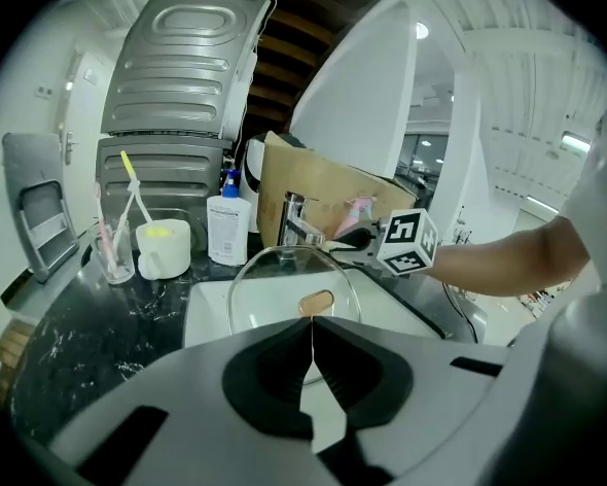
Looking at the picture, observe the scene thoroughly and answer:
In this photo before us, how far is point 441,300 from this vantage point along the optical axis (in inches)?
14.12

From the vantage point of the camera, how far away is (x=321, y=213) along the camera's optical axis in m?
0.453

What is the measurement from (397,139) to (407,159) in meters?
5.364

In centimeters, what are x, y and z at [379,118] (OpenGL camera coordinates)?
(47.5, 79.1, -76.9)

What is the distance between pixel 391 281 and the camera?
42.6 cm

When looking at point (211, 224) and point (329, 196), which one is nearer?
point (211, 224)

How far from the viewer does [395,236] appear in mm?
216

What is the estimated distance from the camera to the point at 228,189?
281mm

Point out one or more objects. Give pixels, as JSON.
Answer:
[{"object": "ceiling lamp", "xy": [421, 32]}]

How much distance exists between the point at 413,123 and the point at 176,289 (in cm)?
656.2

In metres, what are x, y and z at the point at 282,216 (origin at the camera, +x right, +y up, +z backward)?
(-0.053, 0.066, -0.383)

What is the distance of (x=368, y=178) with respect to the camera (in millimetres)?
438

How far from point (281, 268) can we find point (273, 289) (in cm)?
6.8

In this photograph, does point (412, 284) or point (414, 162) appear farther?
point (414, 162)

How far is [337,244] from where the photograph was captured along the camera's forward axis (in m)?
0.326

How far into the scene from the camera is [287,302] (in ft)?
1.033

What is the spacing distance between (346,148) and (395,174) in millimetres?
411

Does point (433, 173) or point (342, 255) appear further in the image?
point (433, 173)
